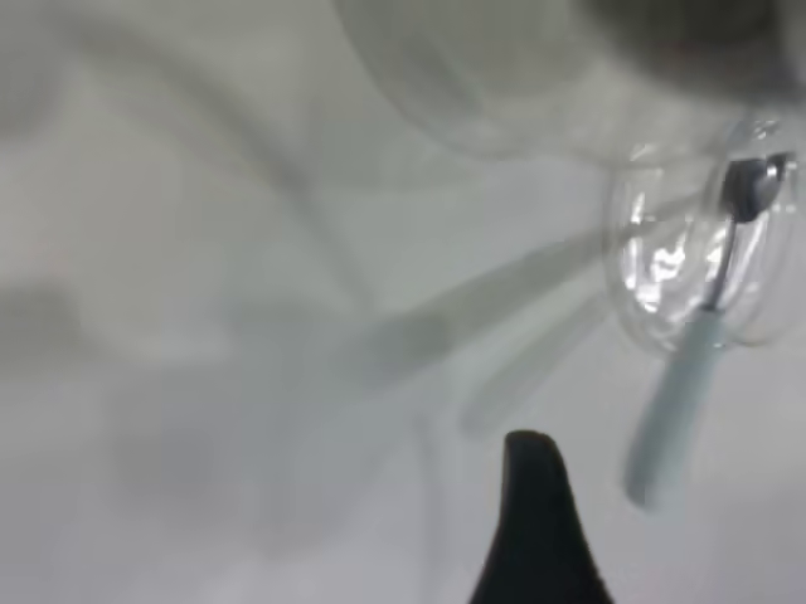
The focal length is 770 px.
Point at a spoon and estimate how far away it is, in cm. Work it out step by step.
Position in the image: (753, 181)
Edge pixels: (639, 506), (762, 158)
Size in pixels = sqrt((762 - 639)^2 + (506 - 158)^2) = 369 px
Actual size ≈ 12.4 cm
Depth = focal length * actual size / size in pixels = 770 * 12.4 / 369 = 25.9 cm
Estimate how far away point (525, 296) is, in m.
0.201
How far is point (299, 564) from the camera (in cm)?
8.9
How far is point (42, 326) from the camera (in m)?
0.129
